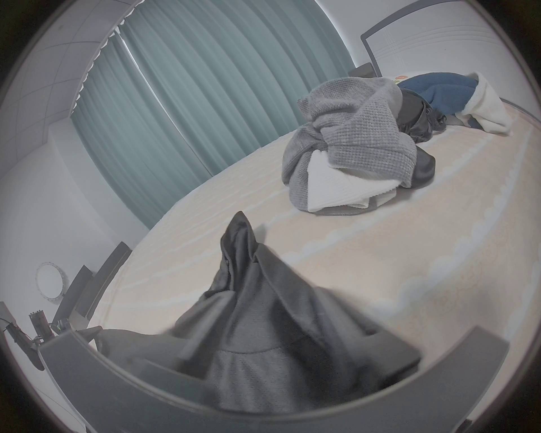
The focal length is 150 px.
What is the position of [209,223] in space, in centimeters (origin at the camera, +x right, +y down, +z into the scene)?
(-14.6, 1.5, 33.8)

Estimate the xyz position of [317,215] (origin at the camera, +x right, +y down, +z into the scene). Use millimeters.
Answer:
(57, -2, 171)

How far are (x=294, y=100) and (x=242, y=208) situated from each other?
1.266 meters

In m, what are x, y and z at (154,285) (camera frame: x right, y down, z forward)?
(-0.250, 0.149, 0.247)

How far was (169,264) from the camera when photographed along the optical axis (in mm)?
284

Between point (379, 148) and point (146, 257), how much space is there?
0.709m

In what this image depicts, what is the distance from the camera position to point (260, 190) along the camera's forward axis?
327mm

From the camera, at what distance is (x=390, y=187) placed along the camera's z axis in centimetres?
10.2

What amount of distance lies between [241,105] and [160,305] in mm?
1437

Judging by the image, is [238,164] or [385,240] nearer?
[385,240]

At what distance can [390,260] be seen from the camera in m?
0.090

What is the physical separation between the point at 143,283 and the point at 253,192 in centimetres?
38.2

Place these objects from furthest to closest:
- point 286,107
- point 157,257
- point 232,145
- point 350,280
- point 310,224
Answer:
1. point 232,145
2. point 286,107
3. point 157,257
4. point 310,224
5. point 350,280

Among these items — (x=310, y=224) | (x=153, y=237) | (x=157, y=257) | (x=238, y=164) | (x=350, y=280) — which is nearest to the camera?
(x=350, y=280)

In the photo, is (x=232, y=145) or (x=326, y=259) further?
(x=232, y=145)

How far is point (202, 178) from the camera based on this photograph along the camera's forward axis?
4.822 ft

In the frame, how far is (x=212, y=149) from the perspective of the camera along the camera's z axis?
1301 mm

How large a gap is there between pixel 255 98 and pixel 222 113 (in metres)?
0.324

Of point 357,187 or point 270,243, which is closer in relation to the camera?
point 357,187

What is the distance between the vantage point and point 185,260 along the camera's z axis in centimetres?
25.9

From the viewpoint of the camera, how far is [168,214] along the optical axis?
959mm

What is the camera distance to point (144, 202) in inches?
65.43

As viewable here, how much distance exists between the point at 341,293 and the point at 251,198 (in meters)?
0.258
